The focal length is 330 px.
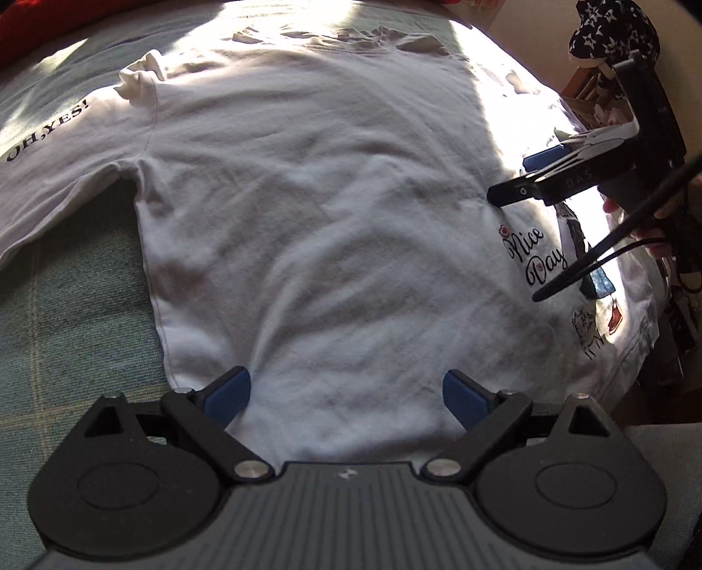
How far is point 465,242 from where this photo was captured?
207 millimetres

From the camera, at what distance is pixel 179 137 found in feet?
0.600

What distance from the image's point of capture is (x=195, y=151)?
18.1 cm

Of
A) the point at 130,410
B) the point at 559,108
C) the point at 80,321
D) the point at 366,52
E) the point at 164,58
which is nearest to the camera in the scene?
the point at 130,410

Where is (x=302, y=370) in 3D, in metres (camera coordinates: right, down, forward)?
(-0.022, 0.035, 0.153)

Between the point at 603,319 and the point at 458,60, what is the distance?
38.6cm

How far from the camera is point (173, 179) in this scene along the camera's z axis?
0.559ft

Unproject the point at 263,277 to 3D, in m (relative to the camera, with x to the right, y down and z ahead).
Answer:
(-0.044, -0.010, 0.165)

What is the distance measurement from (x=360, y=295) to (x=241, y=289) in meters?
0.062

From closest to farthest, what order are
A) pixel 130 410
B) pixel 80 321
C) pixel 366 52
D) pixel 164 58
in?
1. pixel 130 410
2. pixel 80 321
3. pixel 164 58
4. pixel 366 52

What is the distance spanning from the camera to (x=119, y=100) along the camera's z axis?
0.189 meters

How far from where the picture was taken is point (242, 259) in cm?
16.6

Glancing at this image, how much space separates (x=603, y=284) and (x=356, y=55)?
1.122 feet

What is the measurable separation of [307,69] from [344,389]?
10.38 inches

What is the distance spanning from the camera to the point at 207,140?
187mm

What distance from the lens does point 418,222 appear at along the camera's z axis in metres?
0.202

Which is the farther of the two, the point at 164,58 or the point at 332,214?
the point at 164,58

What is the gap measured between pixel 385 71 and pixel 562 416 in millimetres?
328

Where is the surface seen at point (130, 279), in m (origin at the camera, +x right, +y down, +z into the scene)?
(-0.117, -0.009, 0.148)

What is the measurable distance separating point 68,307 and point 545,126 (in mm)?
530

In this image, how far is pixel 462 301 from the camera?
189mm

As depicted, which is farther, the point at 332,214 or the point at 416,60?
the point at 416,60

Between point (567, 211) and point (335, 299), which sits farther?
point (567, 211)
